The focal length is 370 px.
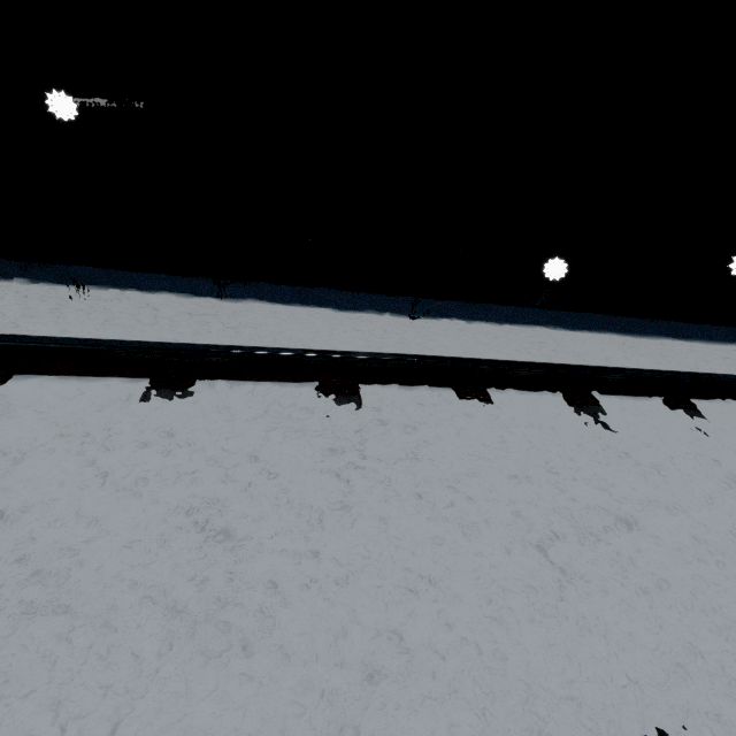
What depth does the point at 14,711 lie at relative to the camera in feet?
3.20

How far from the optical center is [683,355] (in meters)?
3.65

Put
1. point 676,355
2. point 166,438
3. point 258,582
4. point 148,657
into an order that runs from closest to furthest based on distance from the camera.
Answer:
point 148,657, point 258,582, point 166,438, point 676,355

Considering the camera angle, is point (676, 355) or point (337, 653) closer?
point (337, 653)

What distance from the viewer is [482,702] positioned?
3.81 ft

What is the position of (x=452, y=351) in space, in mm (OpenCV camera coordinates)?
(679, -134, 2955)

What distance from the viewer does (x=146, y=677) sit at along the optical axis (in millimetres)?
1081

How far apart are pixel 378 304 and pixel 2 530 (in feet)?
10.2

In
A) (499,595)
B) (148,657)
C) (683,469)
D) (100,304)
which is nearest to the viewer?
(148,657)

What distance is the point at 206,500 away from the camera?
1602 mm

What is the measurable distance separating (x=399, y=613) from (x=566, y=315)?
4044 mm

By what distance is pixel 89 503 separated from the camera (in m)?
1.49

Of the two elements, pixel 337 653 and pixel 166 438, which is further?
pixel 166 438

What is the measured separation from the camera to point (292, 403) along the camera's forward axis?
215cm

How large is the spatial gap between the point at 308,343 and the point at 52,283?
7.56 feet

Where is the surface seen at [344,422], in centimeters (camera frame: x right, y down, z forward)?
(-14, 32, 213)

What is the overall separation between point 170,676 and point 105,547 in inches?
21.2

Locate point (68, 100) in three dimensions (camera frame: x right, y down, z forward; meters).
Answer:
(-2.15, -1.92, 2.64)

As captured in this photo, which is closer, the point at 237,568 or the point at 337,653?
the point at 337,653

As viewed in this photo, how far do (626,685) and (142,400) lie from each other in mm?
2426

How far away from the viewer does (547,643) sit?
1.33 m

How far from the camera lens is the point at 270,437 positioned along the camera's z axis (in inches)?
77.0

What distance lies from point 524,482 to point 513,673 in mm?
926
